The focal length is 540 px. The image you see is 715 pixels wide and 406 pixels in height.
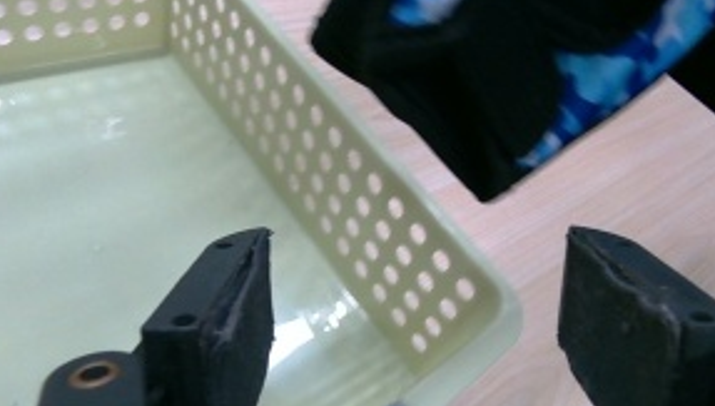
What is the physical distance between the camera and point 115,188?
10.94 inches

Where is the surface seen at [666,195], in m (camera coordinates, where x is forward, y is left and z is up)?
(0.407, -0.238, 0.006)

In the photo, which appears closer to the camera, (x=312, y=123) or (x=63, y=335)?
(x=63, y=335)

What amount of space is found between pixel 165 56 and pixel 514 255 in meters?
0.25

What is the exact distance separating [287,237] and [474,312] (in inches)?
4.57

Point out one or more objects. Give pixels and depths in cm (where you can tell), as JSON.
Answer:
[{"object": "cloth", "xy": [521, 51]}, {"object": "basket wall", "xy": [347, 163], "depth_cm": 24.8}]

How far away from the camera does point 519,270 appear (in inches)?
12.71

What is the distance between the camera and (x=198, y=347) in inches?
2.69

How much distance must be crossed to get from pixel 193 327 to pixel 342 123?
0.598ft

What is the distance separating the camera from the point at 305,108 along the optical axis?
261 mm

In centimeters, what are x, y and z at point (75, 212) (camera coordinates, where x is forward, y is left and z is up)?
(26.3, 13.4, -0.5)

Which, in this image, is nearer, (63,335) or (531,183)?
(63,335)

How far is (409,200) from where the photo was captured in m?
0.22

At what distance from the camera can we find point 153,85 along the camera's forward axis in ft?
1.08

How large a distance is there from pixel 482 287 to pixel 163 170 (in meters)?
0.18

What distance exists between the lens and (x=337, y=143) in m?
0.25

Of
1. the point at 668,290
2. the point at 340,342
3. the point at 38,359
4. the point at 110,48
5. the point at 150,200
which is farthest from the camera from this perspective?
the point at 110,48

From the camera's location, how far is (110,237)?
26.0 cm
